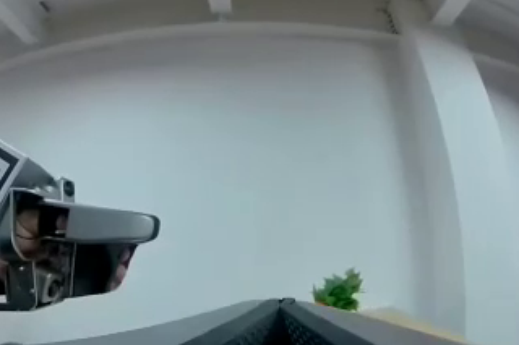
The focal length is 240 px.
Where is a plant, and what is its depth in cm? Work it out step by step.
Pixel: (334, 292)
Edge pixels: (317, 284), (361, 291)
Size in pixels = √((361 − 317)² + (291 − 284)²) = 45 px
Actual size ≈ 18.8 cm
Depth = focal length × actual size / size in pixels = 240 × 18.8 / 45 = 100.3 cm
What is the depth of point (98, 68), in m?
1.80
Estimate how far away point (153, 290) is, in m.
1.39
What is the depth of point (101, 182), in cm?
155.3
